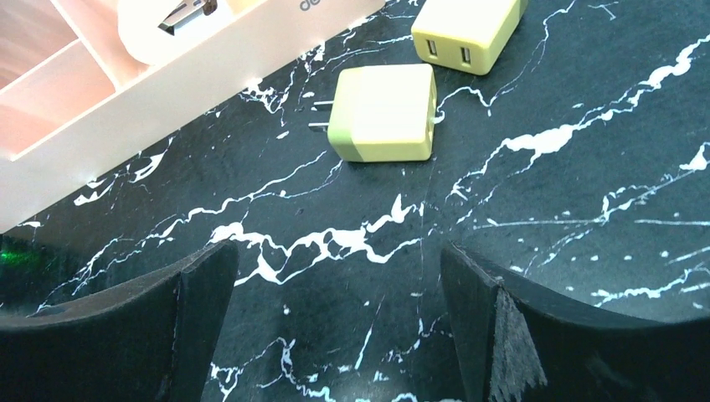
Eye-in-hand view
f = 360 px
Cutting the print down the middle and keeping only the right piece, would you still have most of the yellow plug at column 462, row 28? Yes
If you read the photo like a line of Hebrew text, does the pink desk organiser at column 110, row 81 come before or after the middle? After
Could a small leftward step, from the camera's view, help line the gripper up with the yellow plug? No
